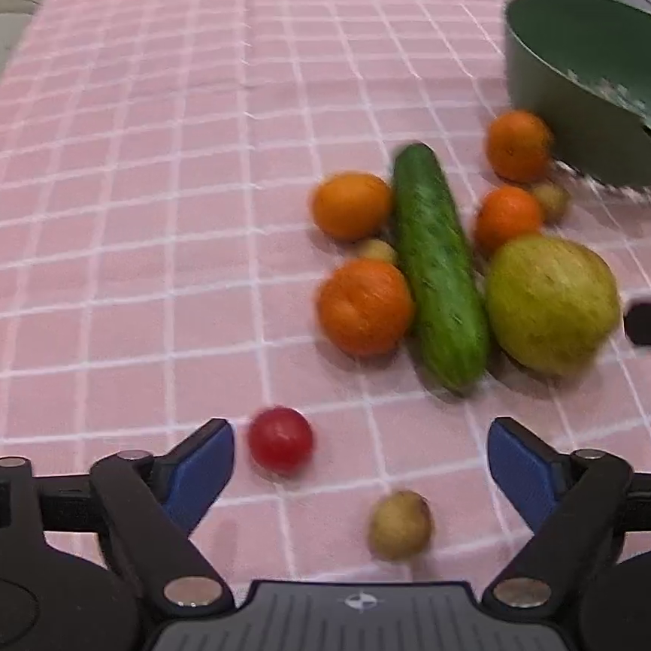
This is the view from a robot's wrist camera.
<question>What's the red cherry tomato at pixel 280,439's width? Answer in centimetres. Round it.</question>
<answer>3 centimetres.</answer>
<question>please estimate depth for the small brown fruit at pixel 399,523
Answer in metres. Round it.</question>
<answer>0.20 metres.</answer>
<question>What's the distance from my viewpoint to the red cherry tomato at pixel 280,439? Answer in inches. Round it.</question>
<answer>9 inches.</answer>
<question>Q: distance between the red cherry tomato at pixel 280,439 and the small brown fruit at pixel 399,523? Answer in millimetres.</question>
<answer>60 millimetres.</answer>
